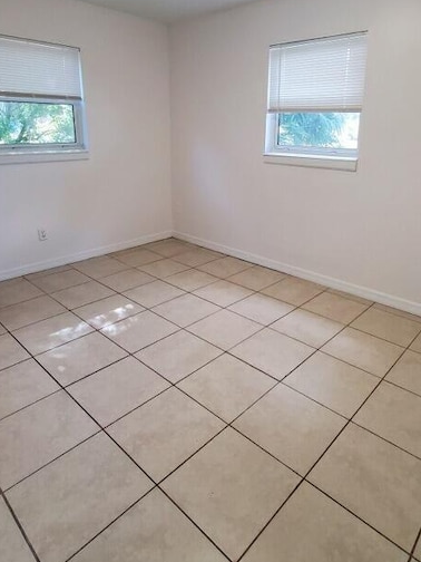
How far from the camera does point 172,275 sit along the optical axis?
3.43m

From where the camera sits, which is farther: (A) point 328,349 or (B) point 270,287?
(B) point 270,287

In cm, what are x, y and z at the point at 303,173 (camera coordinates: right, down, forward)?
(80, -93, 296)

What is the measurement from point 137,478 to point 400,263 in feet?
7.01

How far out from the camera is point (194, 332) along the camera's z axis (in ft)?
8.31

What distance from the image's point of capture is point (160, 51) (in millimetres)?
3615

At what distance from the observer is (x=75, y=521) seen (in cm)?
149

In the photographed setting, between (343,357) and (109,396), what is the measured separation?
131cm

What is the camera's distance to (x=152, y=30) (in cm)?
347

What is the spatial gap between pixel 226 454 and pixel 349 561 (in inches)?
21.7

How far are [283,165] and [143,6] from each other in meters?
1.93

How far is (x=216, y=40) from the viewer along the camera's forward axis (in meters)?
3.18

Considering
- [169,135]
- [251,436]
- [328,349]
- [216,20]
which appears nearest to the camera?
[251,436]

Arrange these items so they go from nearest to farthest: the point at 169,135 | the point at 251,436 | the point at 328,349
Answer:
the point at 251,436 → the point at 328,349 → the point at 169,135

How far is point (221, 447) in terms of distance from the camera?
1719 mm

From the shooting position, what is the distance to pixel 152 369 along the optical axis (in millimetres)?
2202

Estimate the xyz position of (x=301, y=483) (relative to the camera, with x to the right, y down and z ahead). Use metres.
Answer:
(0.36, 0.75, 1.56)

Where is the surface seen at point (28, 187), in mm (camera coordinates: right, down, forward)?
(-1560, -847, 3257)

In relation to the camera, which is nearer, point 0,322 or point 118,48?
point 0,322

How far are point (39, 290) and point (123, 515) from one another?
2.14 metres

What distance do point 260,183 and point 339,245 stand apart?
94 cm

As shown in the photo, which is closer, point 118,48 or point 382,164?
point 382,164

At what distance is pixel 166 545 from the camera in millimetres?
1401
